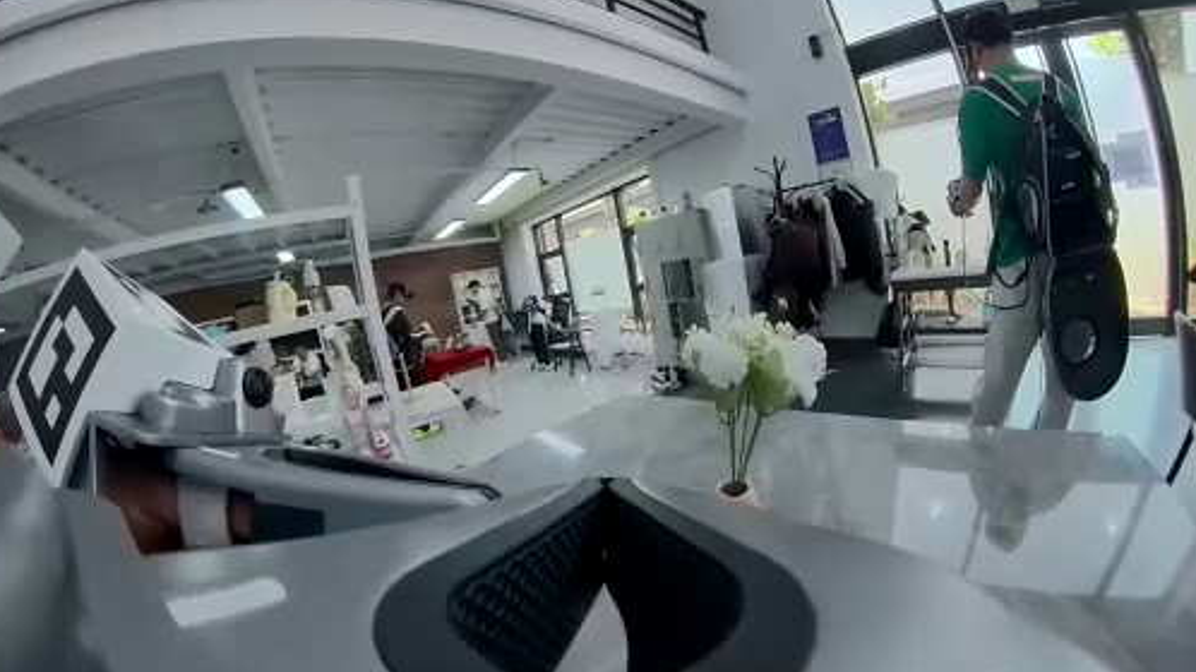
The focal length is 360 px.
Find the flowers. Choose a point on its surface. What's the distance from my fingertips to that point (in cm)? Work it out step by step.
Where the fingertips would meet: at (592, 477), depth ≈ 10.7 cm
Flowers: at (752, 361), depth ≈ 31.7 cm
Ahead = object depth - fingertip depth = 31.7 - 10.7 = 21.0 cm
Right of the fingertips ≈ 13.2 cm
Down from the fingertips ≈ -0.3 cm
Total distance = √(ahead² + right² + down²) = √(21.0² + 13.2² + (-0.3)²) = 24.8 cm
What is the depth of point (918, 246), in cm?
218.6
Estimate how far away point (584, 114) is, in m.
3.283
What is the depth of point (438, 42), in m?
1.478
